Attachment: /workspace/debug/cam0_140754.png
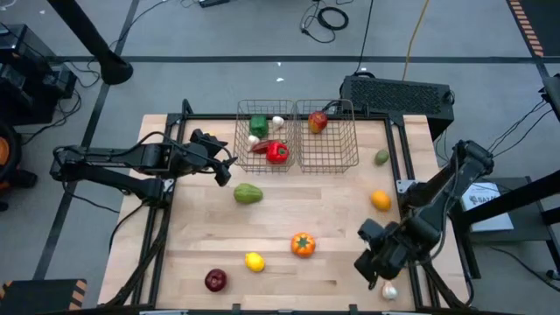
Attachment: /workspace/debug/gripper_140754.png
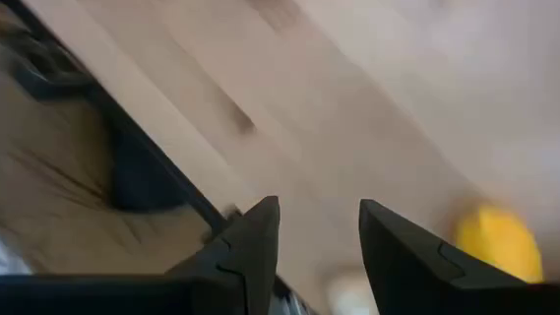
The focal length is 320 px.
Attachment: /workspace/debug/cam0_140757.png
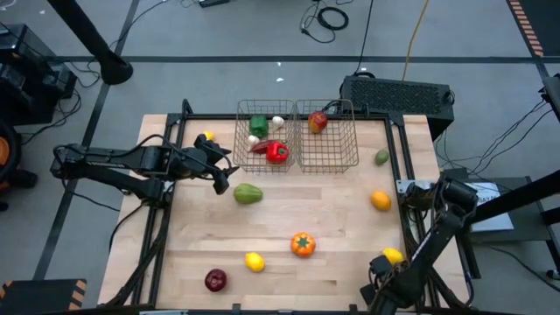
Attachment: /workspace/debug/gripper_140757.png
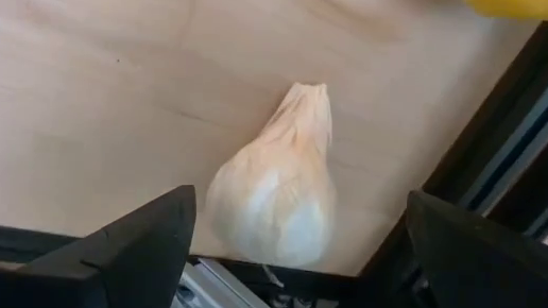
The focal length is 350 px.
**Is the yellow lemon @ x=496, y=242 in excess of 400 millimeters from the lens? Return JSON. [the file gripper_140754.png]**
{"answer": false}

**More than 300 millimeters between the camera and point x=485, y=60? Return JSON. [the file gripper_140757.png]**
{"answer": false}

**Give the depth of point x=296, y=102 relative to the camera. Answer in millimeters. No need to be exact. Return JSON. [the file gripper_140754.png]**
{"answer_mm": 259}

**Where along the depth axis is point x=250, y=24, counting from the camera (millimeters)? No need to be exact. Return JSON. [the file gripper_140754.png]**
{"answer_mm": 255}

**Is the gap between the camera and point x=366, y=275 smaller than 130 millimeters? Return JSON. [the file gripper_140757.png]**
{"answer": false}

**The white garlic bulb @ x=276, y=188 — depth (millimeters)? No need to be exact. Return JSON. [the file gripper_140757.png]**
{"answer_mm": 110}

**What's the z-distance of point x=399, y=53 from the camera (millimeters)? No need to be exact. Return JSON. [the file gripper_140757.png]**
{"answer_mm": 129}

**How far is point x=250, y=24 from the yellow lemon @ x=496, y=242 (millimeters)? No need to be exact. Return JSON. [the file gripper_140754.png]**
{"answer_mm": 236}

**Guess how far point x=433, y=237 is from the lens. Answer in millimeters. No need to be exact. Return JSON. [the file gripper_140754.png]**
{"answer_mm": 75}

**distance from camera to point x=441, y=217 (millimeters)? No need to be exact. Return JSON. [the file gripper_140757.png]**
{"answer_mm": 88}

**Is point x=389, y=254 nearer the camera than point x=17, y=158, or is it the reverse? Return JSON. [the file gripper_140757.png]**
{"answer": "point x=17, y=158"}

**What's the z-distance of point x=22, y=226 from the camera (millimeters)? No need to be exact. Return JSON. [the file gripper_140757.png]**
{"answer_mm": 136}

